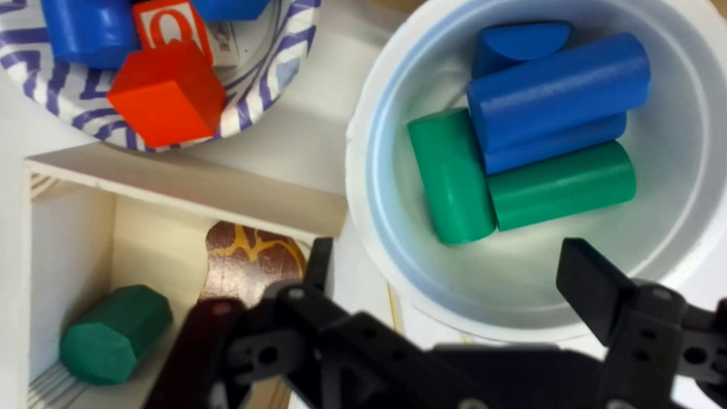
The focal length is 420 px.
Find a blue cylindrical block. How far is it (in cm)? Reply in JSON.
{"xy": [584, 84], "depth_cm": 16.7}
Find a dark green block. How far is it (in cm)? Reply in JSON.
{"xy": [107, 342], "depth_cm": 21.8}
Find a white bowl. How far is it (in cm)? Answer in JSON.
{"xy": [480, 284], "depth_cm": 19.7}
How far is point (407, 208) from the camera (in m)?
0.208
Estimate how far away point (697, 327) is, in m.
0.111
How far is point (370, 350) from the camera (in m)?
0.086
